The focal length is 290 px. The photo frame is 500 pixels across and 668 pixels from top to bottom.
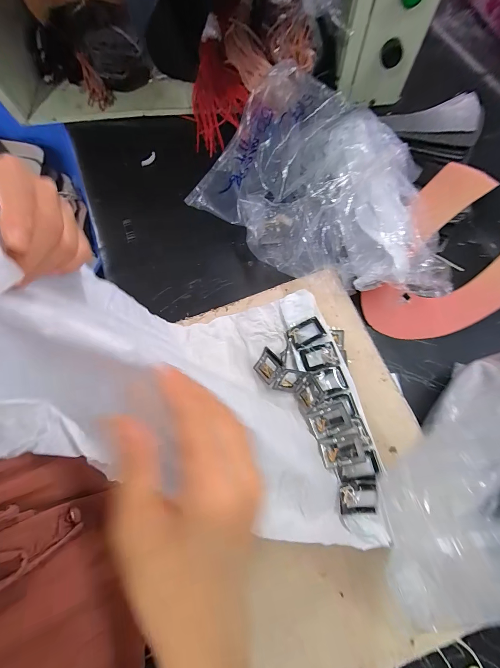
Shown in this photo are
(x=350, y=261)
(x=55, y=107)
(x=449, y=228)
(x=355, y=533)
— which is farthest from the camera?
(x=55, y=107)

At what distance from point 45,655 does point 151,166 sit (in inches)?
22.91

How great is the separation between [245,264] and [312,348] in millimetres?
167

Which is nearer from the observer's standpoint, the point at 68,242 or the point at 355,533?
the point at 68,242

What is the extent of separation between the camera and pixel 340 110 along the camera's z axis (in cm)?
39.5

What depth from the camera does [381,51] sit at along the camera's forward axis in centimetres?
43.3

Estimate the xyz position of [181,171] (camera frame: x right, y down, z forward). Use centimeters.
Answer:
(-11.9, -28.2, 50.0)

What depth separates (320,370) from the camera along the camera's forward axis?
334 mm

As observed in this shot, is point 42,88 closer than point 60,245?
No

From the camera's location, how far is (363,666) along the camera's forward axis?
26.2 cm

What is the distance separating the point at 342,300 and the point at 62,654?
1.245 feet

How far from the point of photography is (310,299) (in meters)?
0.355

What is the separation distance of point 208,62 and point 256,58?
0.090 metres

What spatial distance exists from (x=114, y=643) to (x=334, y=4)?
73.0 centimetres

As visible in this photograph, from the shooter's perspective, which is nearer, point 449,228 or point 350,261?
point 350,261

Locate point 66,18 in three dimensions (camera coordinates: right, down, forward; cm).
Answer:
(-34.0, -58.2, 53.3)

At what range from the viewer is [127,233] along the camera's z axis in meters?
0.447

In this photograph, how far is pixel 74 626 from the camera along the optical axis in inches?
6.65

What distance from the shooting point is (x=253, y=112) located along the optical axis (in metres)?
0.433

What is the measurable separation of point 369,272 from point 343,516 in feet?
0.882

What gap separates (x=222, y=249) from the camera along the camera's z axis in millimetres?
438

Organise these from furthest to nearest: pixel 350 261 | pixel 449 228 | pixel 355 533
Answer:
1. pixel 449 228
2. pixel 350 261
3. pixel 355 533

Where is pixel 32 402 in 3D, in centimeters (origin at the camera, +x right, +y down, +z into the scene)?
(-15.2, 4.8, 20.1)
